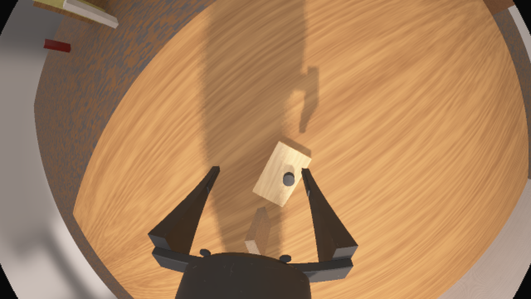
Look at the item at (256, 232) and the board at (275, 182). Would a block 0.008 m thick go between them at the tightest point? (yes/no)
yes

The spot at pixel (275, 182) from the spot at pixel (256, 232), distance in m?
0.066

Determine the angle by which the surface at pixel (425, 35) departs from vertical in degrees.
90

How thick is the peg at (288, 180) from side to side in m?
0.014

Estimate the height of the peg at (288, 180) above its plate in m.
0.013

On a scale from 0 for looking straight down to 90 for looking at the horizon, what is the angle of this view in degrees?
12

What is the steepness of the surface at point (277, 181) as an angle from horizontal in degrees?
0

